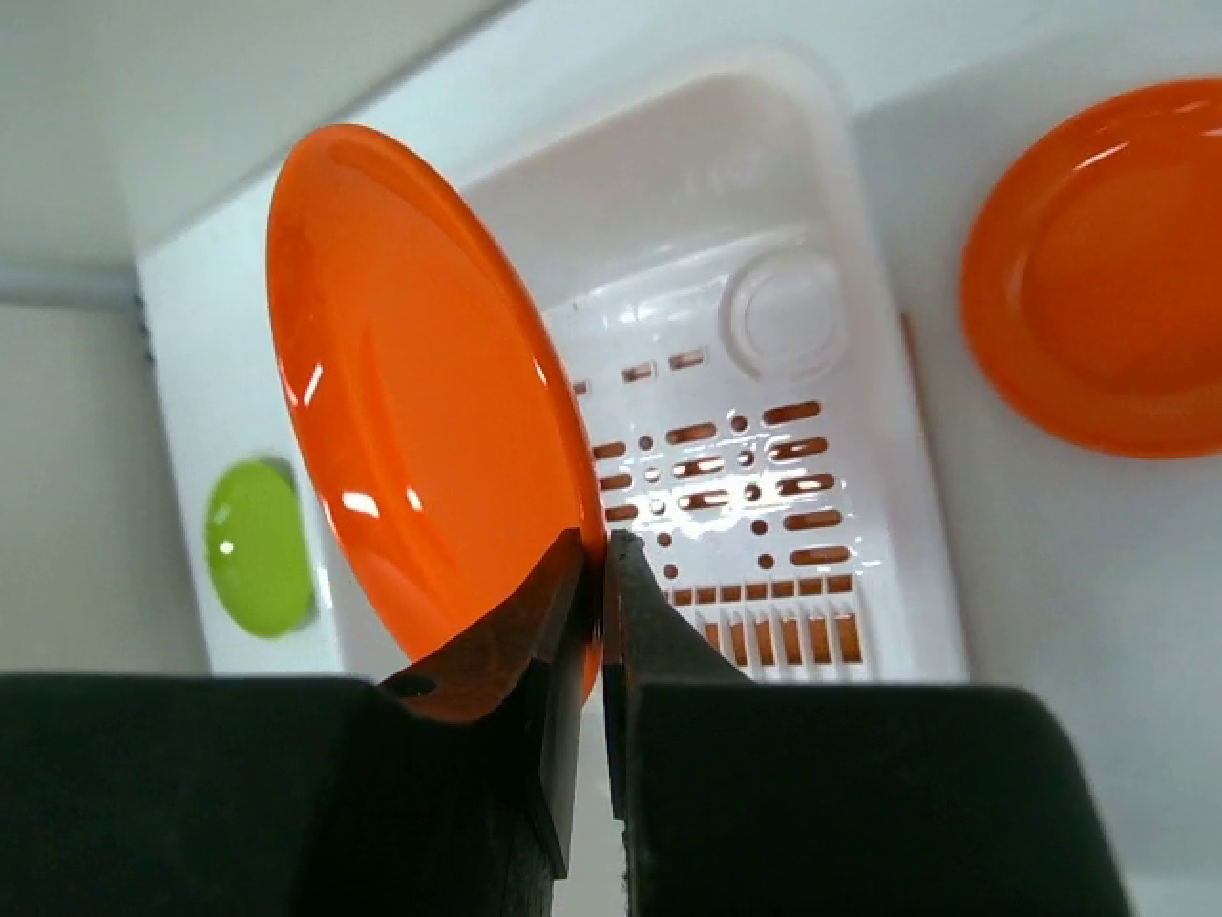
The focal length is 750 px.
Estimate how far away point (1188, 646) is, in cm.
32.0
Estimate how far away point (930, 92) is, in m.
0.356
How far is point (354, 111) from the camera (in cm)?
55.3
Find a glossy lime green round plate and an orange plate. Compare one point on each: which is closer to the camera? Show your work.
Glossy lime green round plate: pixel (252, 530), depth ≈ 64.0 cm
Orange plate: pixel (1093, 258), depth ≈ 32.4 cm
Compare the depths: 32.4 < 64.0
Closer to the camera: orange plate
